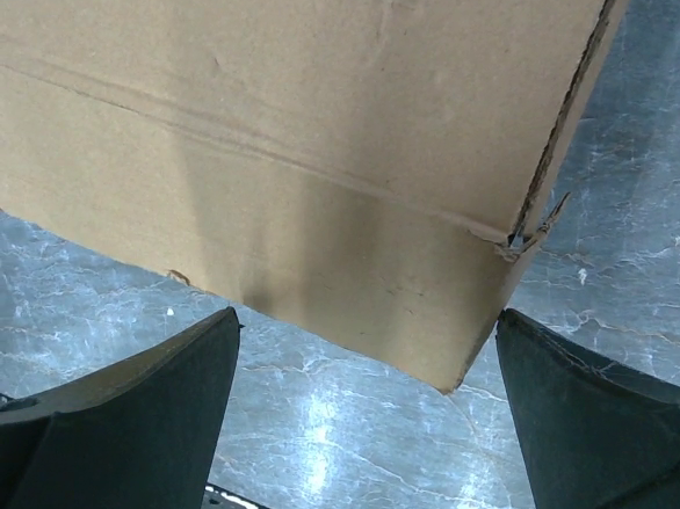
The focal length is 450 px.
1. fingertips—the cardboard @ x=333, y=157 distance? (Unit: cm)
5.8 centimetres
